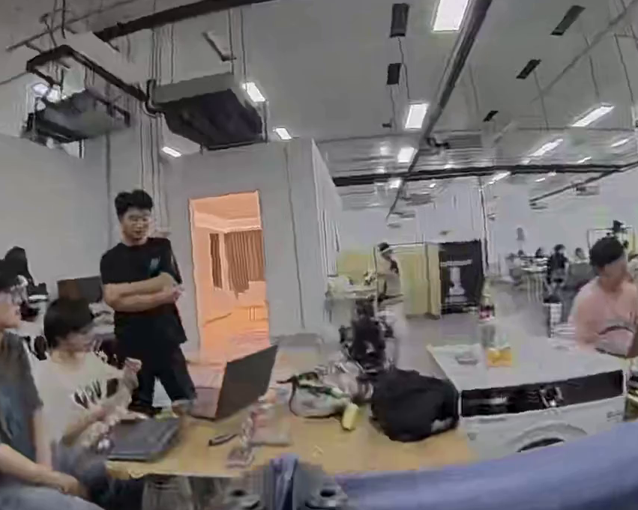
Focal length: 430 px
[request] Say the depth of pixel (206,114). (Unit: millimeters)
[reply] 5077 mm
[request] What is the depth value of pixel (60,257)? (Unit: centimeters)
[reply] 469.3 cm
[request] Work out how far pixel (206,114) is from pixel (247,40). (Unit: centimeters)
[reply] 229.7 cm
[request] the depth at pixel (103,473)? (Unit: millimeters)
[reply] 1175 mm
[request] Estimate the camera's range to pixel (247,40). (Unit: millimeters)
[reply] 6479 mm
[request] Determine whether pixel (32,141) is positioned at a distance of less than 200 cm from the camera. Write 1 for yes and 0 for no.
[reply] 0
